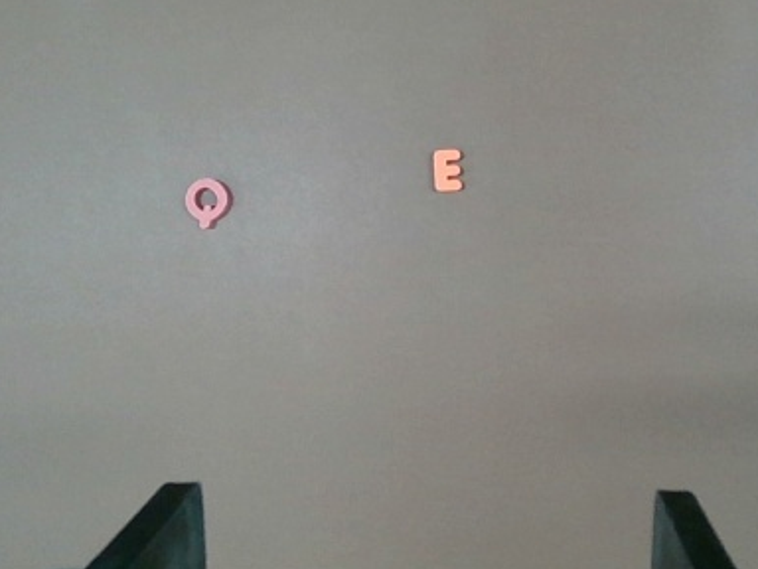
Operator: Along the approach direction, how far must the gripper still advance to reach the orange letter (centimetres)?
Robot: 44.3
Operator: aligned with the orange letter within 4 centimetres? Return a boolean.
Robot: False
